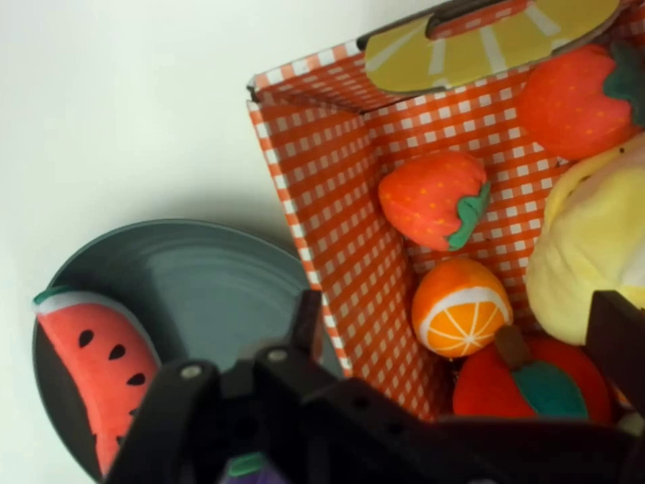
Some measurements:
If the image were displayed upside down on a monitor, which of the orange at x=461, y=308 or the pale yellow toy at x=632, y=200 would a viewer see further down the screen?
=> The pale yellow toy
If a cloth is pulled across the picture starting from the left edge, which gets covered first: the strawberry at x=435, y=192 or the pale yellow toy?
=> The strawberry
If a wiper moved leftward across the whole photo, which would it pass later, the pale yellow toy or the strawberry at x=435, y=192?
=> The strawberry
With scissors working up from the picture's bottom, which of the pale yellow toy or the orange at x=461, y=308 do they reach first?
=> The orange
